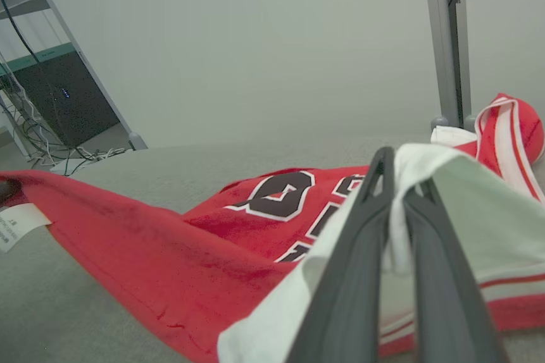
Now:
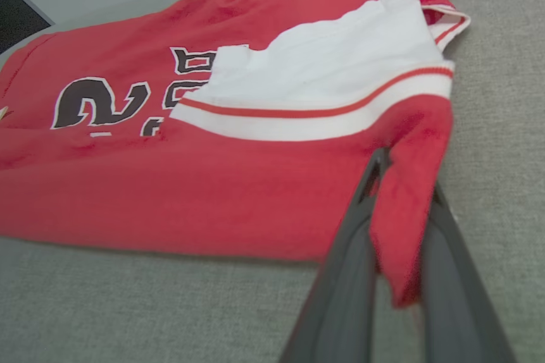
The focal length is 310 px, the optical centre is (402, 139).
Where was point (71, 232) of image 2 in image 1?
out of view
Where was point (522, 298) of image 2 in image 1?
out of view
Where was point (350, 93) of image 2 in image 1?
out of view
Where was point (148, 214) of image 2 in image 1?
out of view
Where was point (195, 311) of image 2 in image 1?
out of view
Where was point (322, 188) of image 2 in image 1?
out of view
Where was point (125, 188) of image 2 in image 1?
out of view
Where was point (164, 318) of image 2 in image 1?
out of view
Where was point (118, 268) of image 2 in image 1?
out of view
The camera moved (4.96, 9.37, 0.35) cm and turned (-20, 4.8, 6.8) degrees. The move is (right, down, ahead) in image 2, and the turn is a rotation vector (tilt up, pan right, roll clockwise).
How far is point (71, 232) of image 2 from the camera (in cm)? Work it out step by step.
In image 1: out of view, so can't triangulate
Estimated depth ~ 14.6 cm
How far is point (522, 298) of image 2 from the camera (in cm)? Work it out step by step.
In image 1: out of view, so can't triangulate
Estimated depth ~ 10.2 cm
